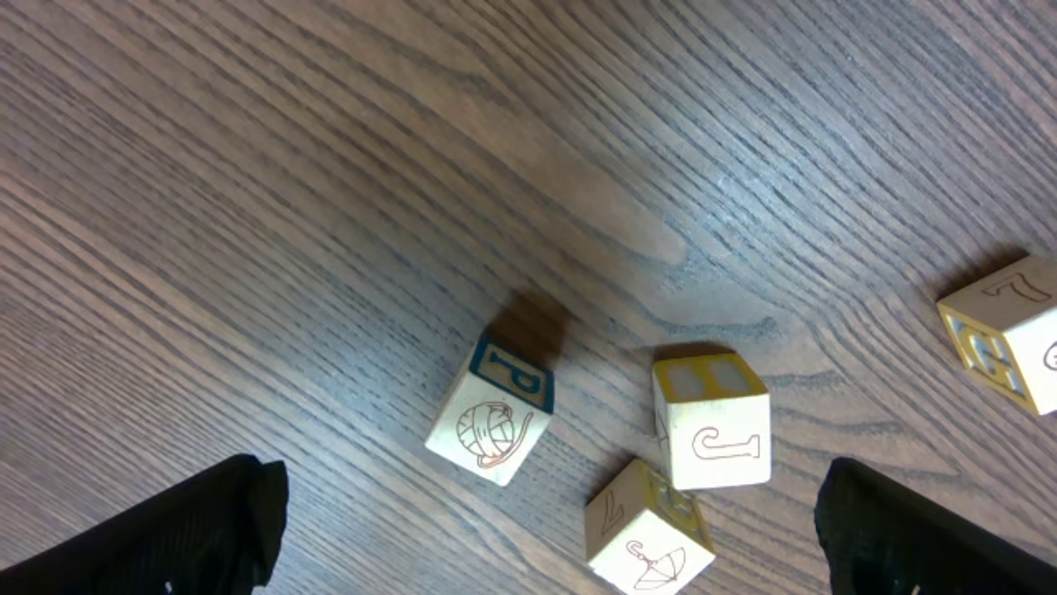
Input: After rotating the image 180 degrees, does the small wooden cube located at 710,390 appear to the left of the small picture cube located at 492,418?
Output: yes
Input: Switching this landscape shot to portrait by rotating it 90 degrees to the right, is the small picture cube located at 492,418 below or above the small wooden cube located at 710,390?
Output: above
